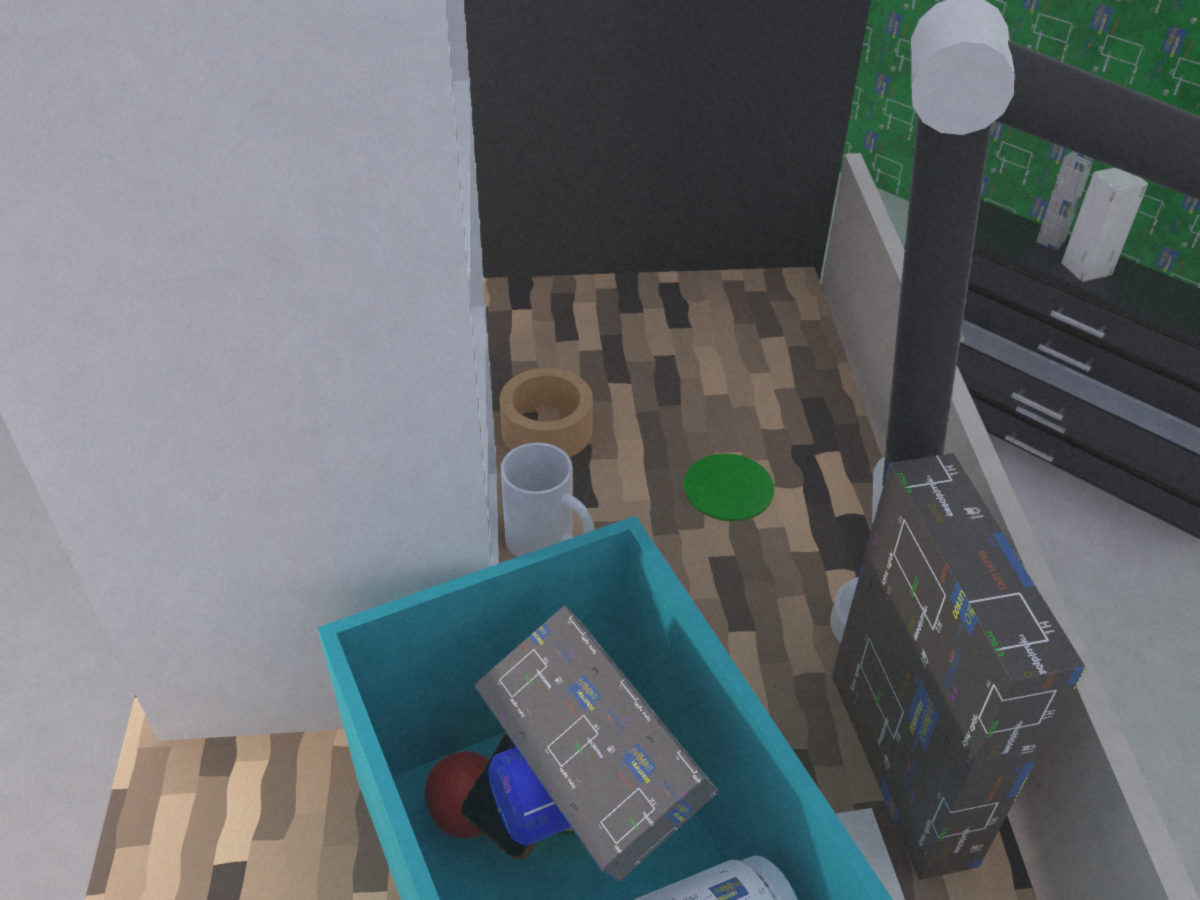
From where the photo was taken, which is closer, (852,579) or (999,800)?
(999,800)

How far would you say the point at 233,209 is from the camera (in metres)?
0.652

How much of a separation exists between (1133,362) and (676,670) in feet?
5.575

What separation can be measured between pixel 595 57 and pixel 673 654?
73.2 centimetres

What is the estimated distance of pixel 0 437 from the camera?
8.345 ft

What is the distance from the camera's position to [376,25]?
0.584 m

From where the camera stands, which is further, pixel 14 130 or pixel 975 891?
pixel 975 891

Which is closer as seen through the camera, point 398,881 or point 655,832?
point 655,832

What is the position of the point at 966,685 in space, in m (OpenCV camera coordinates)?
(0.255, 0.164, 0.803)

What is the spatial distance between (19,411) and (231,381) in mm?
139

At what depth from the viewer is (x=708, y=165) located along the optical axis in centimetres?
142.0

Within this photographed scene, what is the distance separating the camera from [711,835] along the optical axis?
955 millimetres

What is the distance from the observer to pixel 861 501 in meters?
1.237

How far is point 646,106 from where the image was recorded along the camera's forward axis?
1.358m

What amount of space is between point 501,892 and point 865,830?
0.305m

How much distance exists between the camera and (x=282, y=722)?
3.333 ft

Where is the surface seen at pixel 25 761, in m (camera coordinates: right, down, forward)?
(-0.987, 0.535, 1.981)
